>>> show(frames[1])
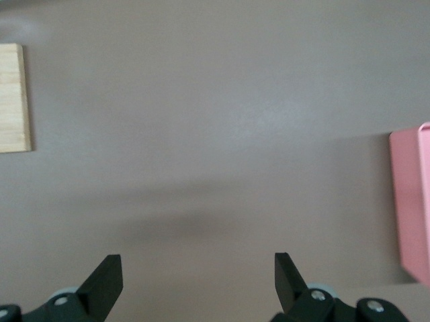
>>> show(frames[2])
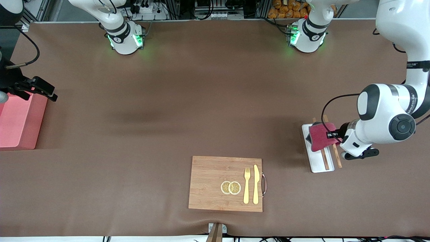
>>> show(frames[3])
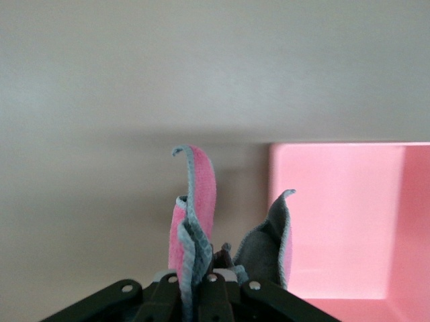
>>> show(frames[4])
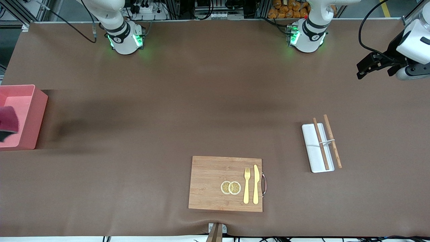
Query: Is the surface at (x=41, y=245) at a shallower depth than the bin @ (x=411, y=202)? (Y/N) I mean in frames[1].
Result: N
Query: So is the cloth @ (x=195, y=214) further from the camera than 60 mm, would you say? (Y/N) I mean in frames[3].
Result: Y
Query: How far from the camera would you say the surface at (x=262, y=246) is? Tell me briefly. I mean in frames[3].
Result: 194 mm.
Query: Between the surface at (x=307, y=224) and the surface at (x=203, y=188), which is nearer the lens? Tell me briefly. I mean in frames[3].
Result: The surface at (x=203, y=188) is in front.
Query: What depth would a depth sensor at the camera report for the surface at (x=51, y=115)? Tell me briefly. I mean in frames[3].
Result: Roughly 451 mm from the viewpoint.
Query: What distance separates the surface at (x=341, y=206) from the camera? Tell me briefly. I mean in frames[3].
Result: Roughly 455 mm.
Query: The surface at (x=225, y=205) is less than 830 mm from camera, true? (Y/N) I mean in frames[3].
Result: Y
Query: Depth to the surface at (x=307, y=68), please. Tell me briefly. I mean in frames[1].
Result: The depth is 558 mm.
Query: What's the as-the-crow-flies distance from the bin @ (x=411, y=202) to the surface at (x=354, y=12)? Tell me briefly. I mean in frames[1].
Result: roughly 410 mm
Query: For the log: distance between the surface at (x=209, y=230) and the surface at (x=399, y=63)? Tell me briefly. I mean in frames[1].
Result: Looks like 546 mm.
